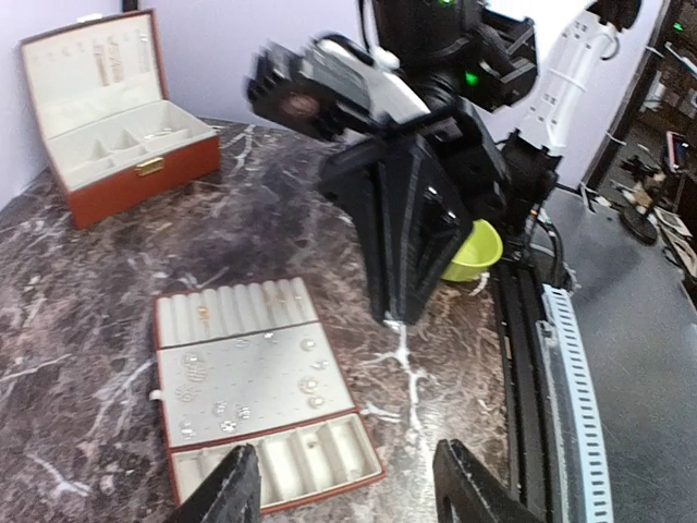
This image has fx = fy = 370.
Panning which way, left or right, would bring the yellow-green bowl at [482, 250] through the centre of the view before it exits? Right.
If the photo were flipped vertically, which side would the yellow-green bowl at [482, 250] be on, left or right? Right.
